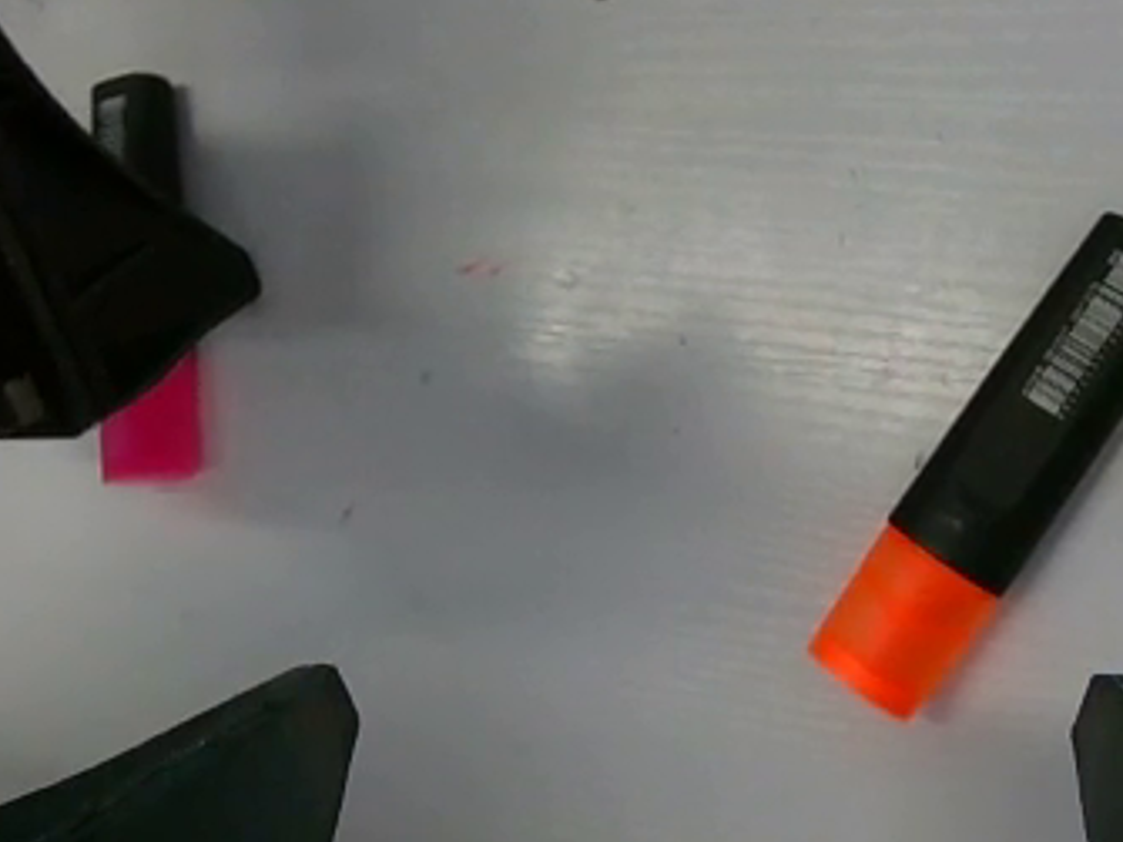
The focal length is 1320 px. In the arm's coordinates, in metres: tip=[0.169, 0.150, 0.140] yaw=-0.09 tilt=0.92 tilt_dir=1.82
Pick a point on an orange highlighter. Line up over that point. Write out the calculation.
Orange highlighter: pixel (1007, 467)
Spot straight below the gripper: (970, 626)
Error right in the image: about 0.007 m
Error up in the image: about 0.031 m
Image right, in the arm's axes = (cos(yaw), sin(yaw)) = (cos(-0.09), sin(-0.09)) = (0.996, -0.090)
Image up, in the arm's axes = (-sin(yaw), cos(yaw)) = (0.090, 0.996)
Move = error right * image right + error up * image up = 0.007 * (0.996, -0.090) + 0.031 * (0.090, 0.996) = (0.010, 0.030) m
Goal = tip + move = (0.169, 0.150) + (0.010, 0.030) = (0.179, 0.180) m
Length of the move = sqrt(0.010^2 + 0.030^2) = 0.032 m
Lined up to begin with (within 0.02 m)? 0.032 >= 0.02, so no
